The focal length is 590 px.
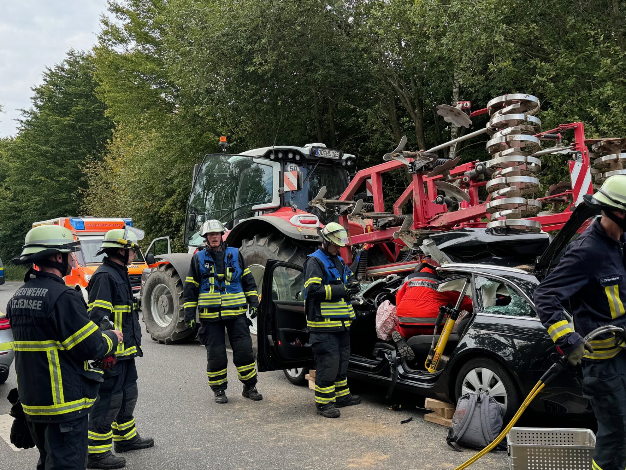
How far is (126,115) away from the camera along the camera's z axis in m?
22.0

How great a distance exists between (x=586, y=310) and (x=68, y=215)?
3589cm

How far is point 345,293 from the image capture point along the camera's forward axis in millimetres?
5884

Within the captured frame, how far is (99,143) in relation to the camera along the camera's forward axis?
36052mm

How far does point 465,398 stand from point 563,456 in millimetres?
938

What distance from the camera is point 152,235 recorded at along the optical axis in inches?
940

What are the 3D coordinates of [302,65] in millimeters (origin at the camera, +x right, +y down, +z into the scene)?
(-252, -4512, 15762)

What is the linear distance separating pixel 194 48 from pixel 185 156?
5142mm

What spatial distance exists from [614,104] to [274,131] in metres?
10.2

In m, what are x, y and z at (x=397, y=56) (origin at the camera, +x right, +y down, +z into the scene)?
(2.19, -4.61, 15.12)

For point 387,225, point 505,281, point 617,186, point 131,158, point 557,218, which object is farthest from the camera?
point 131,158

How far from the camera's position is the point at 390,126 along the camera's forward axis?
55.0 feet

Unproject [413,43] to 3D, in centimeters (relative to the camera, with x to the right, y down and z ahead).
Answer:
(246, -467, 1427)

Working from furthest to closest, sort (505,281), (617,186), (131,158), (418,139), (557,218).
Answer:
(131,158) → (418,139) → (557,218) → (505,281) → (617,186)

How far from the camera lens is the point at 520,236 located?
19.4ft

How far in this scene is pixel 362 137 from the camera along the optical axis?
1853 centimetres

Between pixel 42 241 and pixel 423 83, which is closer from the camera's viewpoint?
pixel 42 241

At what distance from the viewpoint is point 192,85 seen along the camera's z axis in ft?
54.0

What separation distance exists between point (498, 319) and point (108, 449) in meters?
3.32

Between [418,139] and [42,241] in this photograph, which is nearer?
[42,241]

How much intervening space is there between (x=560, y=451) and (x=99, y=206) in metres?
29.0

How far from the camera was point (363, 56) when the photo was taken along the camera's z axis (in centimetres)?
1551
